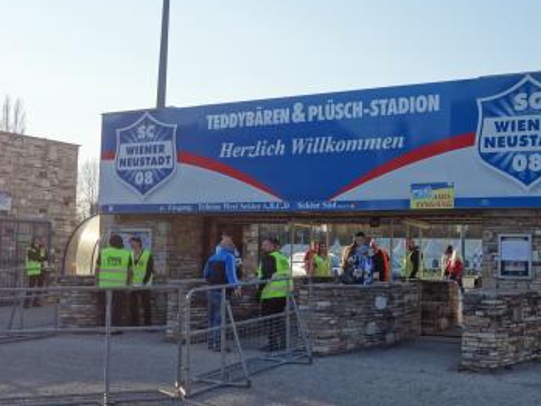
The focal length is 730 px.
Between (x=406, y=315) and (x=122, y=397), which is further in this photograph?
(x=406, y=315)

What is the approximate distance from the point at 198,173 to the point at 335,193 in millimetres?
3242

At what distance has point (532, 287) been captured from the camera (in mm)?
11017

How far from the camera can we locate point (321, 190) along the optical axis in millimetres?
13345

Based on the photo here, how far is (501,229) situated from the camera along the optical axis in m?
11.4

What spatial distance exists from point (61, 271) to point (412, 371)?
44.2ft

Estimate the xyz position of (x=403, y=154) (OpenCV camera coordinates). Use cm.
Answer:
(229, -83, 1242)

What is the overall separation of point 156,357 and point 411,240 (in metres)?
7.13

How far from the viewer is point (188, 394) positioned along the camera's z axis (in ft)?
26.5

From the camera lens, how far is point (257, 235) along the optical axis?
18.2 meters

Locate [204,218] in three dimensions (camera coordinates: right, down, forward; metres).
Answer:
(-1.45, 0.34, 16.28)

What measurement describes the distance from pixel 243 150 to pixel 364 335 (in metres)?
4.93

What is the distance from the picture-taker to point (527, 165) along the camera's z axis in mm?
11079

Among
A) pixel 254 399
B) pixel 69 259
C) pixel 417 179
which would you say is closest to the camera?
pixel 254 399

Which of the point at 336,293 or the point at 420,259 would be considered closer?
the point at 336,293

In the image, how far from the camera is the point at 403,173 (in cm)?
1241

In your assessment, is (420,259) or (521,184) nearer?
(521,184)

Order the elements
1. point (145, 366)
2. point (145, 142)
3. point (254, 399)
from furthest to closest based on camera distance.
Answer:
point (145, 142) → point (145, 366) → point (254, 399)

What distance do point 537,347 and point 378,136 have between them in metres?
4.54

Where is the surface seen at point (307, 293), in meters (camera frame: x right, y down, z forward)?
(0.57, 1.39, 11.26)

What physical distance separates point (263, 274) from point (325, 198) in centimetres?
249

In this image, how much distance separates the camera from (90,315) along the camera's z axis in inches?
566

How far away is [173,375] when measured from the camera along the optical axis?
932 cm
